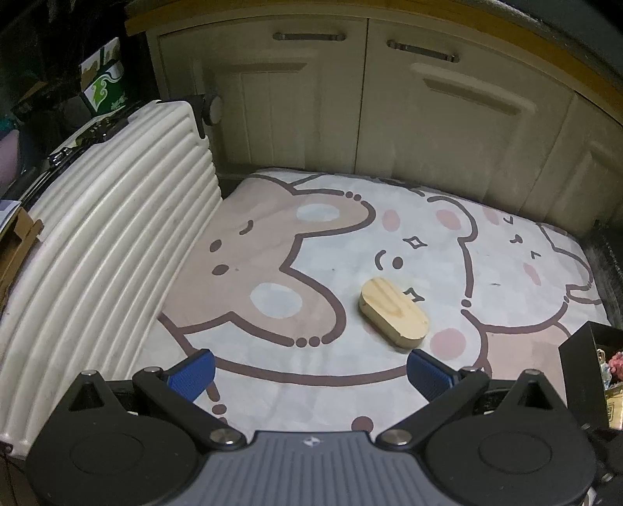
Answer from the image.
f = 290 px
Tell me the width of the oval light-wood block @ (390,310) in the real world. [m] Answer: 0.050 m.
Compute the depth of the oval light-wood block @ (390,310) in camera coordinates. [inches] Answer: 12.2 in.
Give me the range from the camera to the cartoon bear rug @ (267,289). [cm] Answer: 35.6 cm.
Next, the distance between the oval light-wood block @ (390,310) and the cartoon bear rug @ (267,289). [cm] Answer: 14.9 cm.
